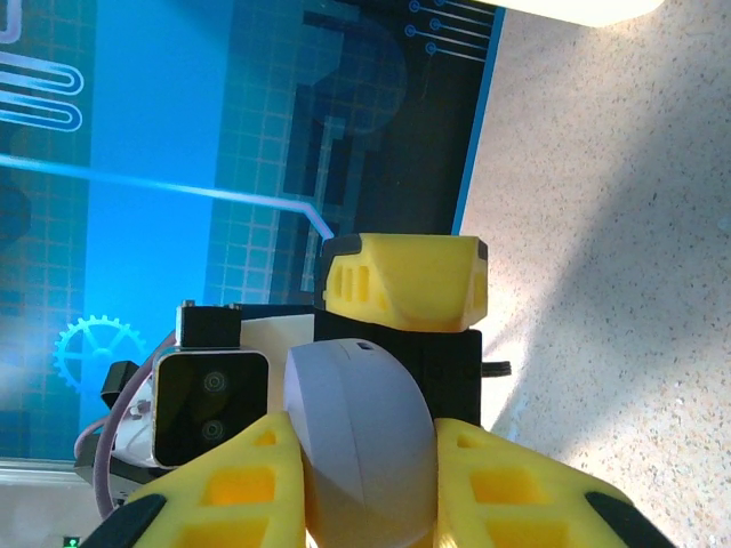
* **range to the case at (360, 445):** 7.6cm
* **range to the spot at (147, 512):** 5.9cm
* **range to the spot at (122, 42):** 66.2cm
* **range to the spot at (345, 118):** 73.4cm
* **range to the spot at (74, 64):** 65.8cm
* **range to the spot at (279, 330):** 19.3cm
